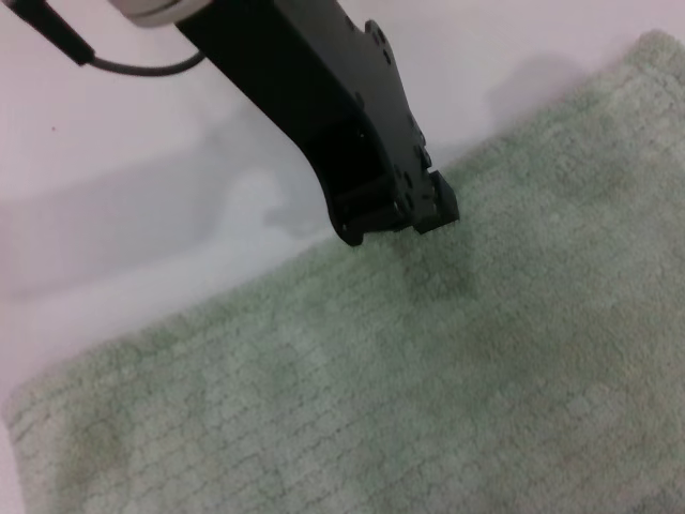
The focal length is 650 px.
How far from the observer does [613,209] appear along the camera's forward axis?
0.993 feet

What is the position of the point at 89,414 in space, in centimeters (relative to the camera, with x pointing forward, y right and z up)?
(26.3, -10.5, -6.3)

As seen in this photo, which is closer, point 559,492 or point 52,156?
point 559,492

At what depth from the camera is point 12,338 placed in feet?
0.95

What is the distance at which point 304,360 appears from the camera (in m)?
0.28

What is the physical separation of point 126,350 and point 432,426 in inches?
5.12

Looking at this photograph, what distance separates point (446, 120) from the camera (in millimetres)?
335

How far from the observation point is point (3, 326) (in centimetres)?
29.3

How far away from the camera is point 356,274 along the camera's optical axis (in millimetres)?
294

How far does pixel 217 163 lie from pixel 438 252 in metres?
0.12

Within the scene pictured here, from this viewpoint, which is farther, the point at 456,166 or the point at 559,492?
the point at 456,166

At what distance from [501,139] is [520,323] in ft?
0.33

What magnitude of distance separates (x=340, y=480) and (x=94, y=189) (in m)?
0.19

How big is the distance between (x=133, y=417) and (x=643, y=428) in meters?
0.20

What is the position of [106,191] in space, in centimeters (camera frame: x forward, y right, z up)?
(32.6, -12.1, 3.4)

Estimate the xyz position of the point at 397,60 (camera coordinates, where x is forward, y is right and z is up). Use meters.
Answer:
(0.357, 0.026, 0.109)

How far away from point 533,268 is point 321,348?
0.10m

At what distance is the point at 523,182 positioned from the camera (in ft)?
1.03

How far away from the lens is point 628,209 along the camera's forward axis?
0.992 feet

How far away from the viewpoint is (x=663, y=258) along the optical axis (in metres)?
0.29
